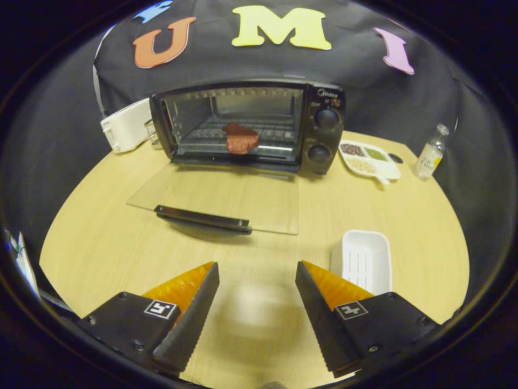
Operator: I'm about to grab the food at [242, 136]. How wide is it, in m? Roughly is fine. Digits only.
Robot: 0.06
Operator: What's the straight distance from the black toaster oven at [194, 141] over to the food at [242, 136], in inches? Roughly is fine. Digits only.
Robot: 5
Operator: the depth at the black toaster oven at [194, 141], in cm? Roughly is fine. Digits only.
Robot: 37
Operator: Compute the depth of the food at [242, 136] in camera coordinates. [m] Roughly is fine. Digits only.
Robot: 0.32
